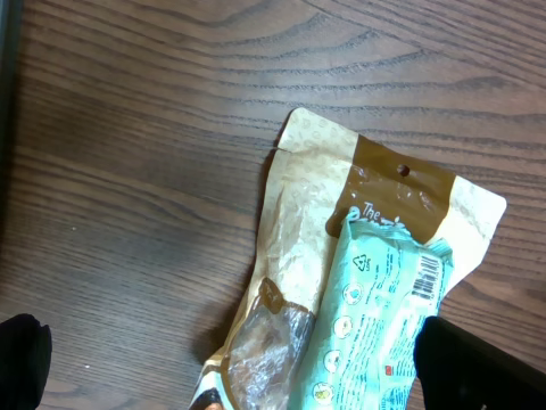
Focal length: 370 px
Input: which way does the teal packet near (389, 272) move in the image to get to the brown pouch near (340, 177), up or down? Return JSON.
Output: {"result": "up"}
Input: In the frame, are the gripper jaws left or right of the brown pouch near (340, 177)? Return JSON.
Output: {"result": "left"}
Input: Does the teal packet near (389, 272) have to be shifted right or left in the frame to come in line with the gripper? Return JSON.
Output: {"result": "left"}
